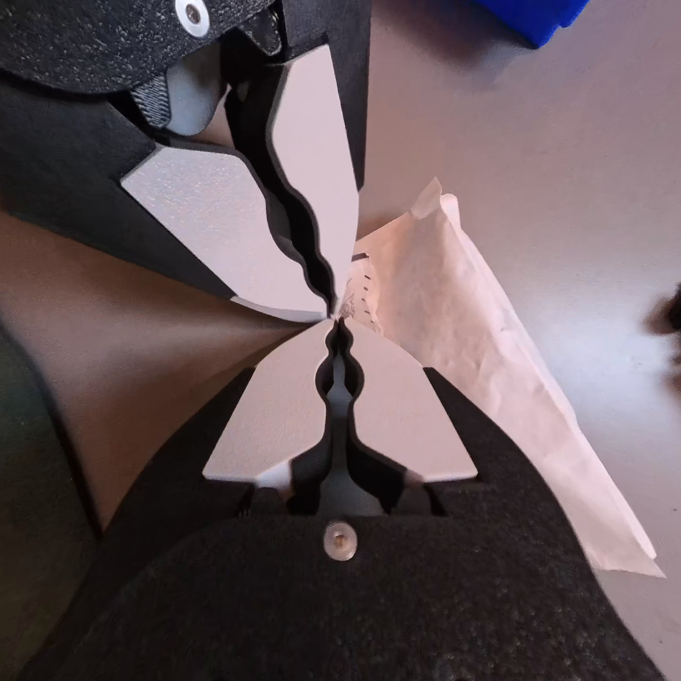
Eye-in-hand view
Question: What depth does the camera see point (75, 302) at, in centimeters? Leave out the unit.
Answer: 15.2

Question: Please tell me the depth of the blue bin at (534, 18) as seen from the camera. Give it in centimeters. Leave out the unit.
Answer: 13.5

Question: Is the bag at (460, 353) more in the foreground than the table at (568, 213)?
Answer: Yes

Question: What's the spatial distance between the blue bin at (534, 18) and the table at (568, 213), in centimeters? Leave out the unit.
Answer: 9.1

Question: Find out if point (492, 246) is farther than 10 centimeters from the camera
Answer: Yes

